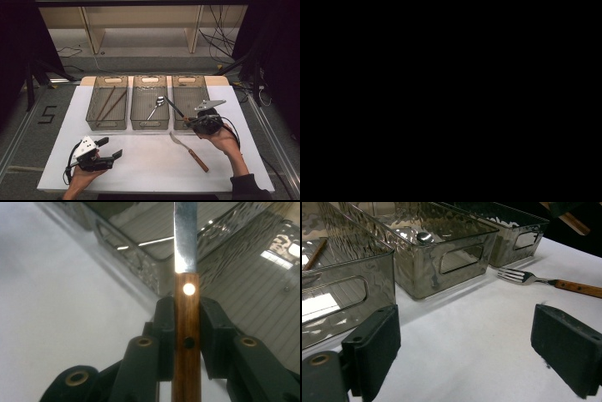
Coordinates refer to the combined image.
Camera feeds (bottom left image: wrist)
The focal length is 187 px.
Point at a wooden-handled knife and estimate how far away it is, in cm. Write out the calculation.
Location: (185, 302)
Edges: (175, 299), (199, 299)
Apparent size = 199 - 175 = 24 px
True size ~ 1.1 cm
Distance = focal length * true size / apparent size = 187 * 1.1 / 24 = 8.6 cm
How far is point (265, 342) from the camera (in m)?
0.211
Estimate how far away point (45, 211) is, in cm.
32.3
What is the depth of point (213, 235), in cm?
21.2
